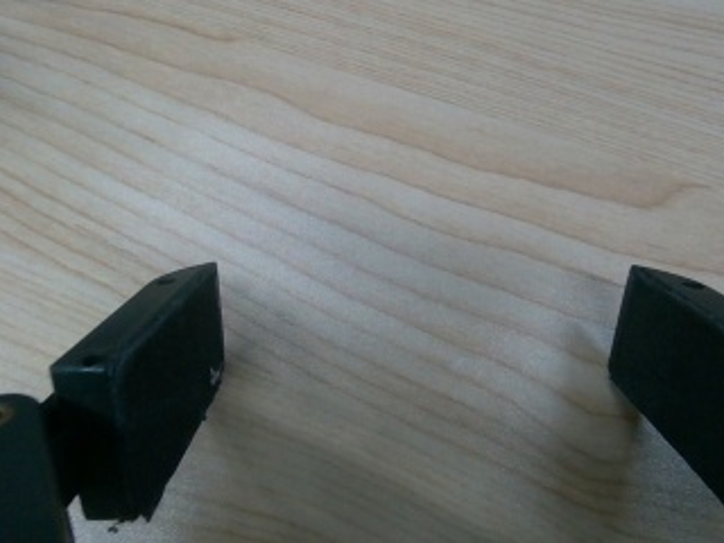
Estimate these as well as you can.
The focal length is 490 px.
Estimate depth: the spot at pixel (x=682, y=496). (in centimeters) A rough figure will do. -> Looks like 9 cm.
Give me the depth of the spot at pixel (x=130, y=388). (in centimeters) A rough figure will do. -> It's roughly 6 cm from the lens.
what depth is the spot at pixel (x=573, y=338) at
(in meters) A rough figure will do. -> That's 0.10 m.
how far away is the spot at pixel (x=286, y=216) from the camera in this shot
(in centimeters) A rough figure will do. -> 12 cm from the camera.
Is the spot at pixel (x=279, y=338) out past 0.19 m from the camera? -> No
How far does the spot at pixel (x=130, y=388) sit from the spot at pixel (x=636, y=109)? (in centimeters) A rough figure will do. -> My estimate is 14 cm.
